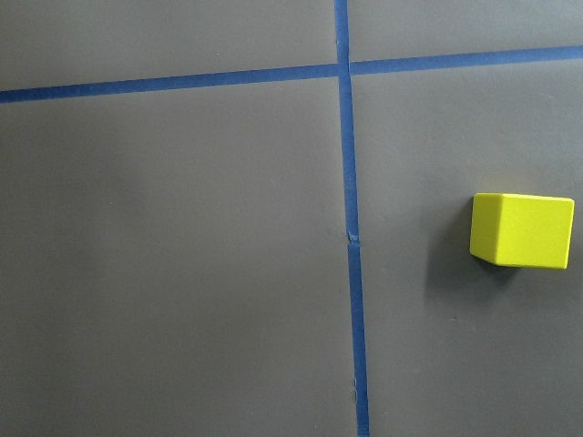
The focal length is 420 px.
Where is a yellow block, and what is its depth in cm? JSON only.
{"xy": [519, 229], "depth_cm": 28.5}
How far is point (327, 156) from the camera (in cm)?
33.7
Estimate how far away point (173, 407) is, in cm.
35.7
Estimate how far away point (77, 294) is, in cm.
35.5
